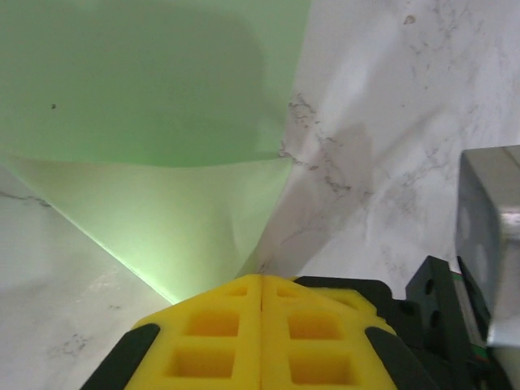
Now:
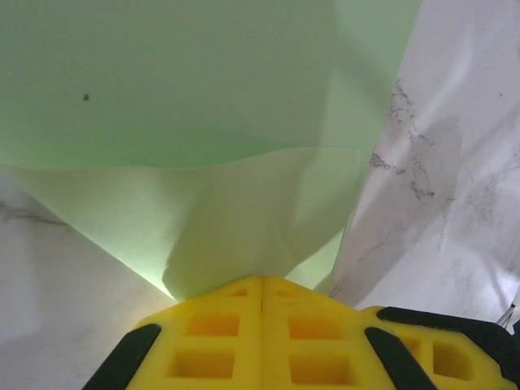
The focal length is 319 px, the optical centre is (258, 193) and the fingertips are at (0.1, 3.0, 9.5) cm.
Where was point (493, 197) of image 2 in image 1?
[414, 193]
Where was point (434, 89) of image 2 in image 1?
[335, 101]
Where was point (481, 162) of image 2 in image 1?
[395, 162]
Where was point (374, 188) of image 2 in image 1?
[290, 181]
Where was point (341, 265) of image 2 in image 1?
[265, 246]
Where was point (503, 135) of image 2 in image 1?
[413, 140]
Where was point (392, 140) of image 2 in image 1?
[301, 141]
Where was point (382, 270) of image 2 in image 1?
[308, 253]
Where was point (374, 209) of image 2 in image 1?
[291, 198]
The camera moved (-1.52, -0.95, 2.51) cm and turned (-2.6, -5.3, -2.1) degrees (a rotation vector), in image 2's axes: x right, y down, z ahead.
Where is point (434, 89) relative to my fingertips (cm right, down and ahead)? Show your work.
Match in image 1: (335, 101)
Lens distortion: small
Without the rotation = (335, 101) rotated by (2.6, 5.3, 2.1) degrees = (372, 86)
Disparity in x = 372 - 434 = -62 px
Pixels from centre = 372 - 258 = 114 px
Depth = (focal length * move right - pixels from centre * move ahead) / disparity = (319 * (-1.52) - 114 * 2.51) / (-62) = (-484.88 - 286.14) / (-62) = -771.02 / (-62) = 12.4 cm
Right of the camera = (x - centre x) * depth / focal length = (434 - 258) * 12.4 / 319 = 6.8 cm
Down from the camera = (y - centre y) * depth / focal length = (89 - 193) * 12.4 / 319 = -4.0 cm
From the fingertips = (right, down, depth) - fingertips = (6.8, -4.0, 12.4) - (0.1, 3.0, 9.5) = (6.7, -7.0, 2.9) cm
Between the fingers? no
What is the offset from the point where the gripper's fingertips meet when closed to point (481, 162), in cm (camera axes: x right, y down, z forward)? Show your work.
Match in image 1: (395, 162)
Lens distortion: small
Without the rotation = (395, 162) rotated by (2.6, 5.3, 2.1) degrees = (434, 151)
Disparity in x = 434 - 481 = -47 px
Pixels from centre = 434 - 258 = 176 px
Depth = (focal length * move right - pixels from centre * move ahead) / disparity = (319 * (-1.52) - 176 * 2.51) / (-47) = (-484.88 - 441.76) / (-47) = -926.64 / (-47) = 19.7 cm
Right of the camera = (x - centre x) * depth / focal length = (481 - 258) * 19.7 / 319 = 13.8 cm
Down from the camera = (y - centre y) * depth / focal length = (162 - 193) * 19.7 / 319 = -1.9 cm
From the fingertips = (right, down, depth) - fingertips = (13.8, -1.9, 19.7) - (0.1, 3.0, 9.5) = (13.7, -4.9, 10.2) cm
Between the fingers? no
